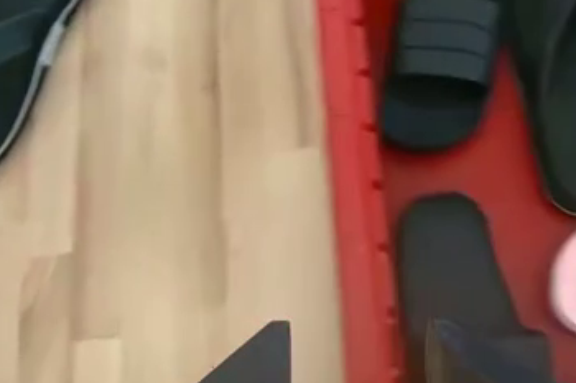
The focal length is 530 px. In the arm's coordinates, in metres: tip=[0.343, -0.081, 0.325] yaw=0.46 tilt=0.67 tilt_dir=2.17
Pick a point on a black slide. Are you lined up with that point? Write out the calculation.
Black slide: at (448, 275)
Where the gripper would land if lowered straight down: (372, 376)
Gap right in the picture ≈ 0.059 m
Gap up in the picture ≈ 0.083 m
Picture right, in the arm's axes = (cos(yaw), sin(yaw)) = (cos(0.46), sin(0.46)) = (0.896, 0.444)
Picture up, in the arm's axes = (-sin(yaw), cos(yaw)) = (-0.444, 0.896)
Move = gap right × picture right + gap up × picture up = 0.059 × (0.896, 0.444) + 0.083 × (-0.444, 0.896) = (0.016, 0.101) m
New position = tip + move = (0.343, -0.081) + (0.016, 0.101) = (0.359, 0.020) m
Distance to move = √(0.016² + 0.101²) = 0.102 m
Lined up (within 0.02 m)? 0.102 ≥ 0.02, so no
